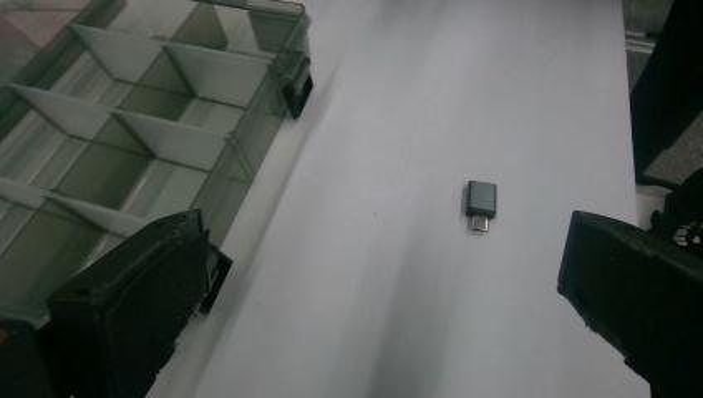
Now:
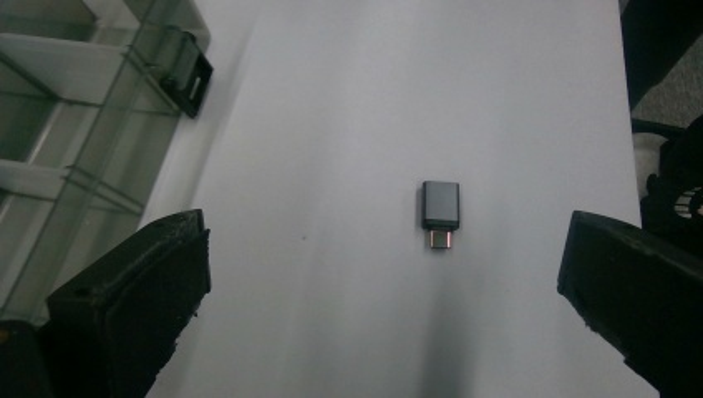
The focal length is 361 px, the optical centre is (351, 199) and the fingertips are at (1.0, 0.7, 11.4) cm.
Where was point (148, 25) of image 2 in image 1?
[285, 49]
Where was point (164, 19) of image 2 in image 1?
[293, 46]
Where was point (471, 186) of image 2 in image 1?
[505, 188]
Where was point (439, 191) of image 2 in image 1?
[481, 188]
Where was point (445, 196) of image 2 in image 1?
[485, 192]
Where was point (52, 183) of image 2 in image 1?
[213, 143]
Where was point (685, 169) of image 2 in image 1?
[684, 209]
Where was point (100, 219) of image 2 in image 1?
[225, 186]
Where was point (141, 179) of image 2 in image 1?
[257, 159]
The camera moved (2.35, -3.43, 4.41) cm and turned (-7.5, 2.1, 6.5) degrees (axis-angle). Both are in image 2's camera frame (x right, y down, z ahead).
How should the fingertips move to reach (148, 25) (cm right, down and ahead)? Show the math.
Match in image 1: (285, 49)
Lens distortion: small
Without the rotation = (285, 49) rotated by (7.5, -2.1, -6.5) degrees = (246, -1)
Parallax in x = 246 - 148 = 98 px
Pixels from centre = 246 - 351 = -105 px
Depth = (focal length * move right - pixels from centre * move ahead) / parallax = (361 * 2.35 - (-105) * 4.41) / 98 = (848.35 - (-463.05)) / 98 = 1311.4 / 98 = 13.4 cm
Right of the camera = (x - centre x) * depth / focal length = (148 - 351) * 13.4 / 361 = -7.5 cm
Down from the camera = (y - centre y) * depth / focal length = (25 - 199) * 13.4 / 361 = -6.5 cm
Offset = (right, down, depth) - fingertips = (-7.5, -6.5, 13.4) - (1.0, 0.7, 11.4) = (-8.5, -7.2, 2.0) cm
If I closed now, would that point be between the fingertips? no
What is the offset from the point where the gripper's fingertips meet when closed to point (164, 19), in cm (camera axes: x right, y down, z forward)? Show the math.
Match in image 1: (293, 46)
Lens distortion: small
Without the rotation = (293, 46) rotated by (7.5, -2.1, -6.5) degrees = (254, -6)
Parallax in x = 254 - 164 = 90 px
Pixels from centre = 254 - 351 = -97 px
Depth = (focal length * move right - pixels from centre * move ahead) / parallax = (361 * 2.35 - (-97) * 4.41) / 90 = (848.35 - (-427.77)) / 90 = 1276.12 / 90 = 14.2 cm
Right of the camera = (x - centre x) * depth / focal length = (164 - 351) * 14.2 / 361 = -7.4 cm
Down from the camera = (y - centre y) * depth / focal length = (19 - 199) * 14.2 / 361 = -7.1 cm
Offset = (right, down, depth) - fingertips = (-7.4, -7.1, 14.2) - (1.0, 0.7, 11.4) = (-8.4, -7.8, 2.8) cm
If I closed now, would that point be between the fingertips? no
